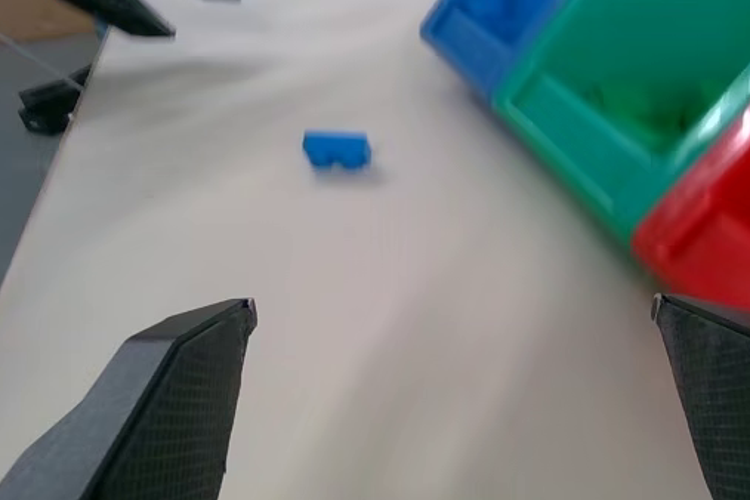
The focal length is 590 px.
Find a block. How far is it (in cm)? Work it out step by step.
Position in the image: (336, 148)
Endpoints: (303, 150), (370, 150)
Apparent size = 370 - 303 = 67 px
True size: about 3.3 cm
Distance = focal length * true size / apparent size = 590 * 3.3 / 67 = 29.1 cm
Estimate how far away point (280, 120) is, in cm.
34.1
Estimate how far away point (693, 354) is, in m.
0.090
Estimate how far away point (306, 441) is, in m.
0.166
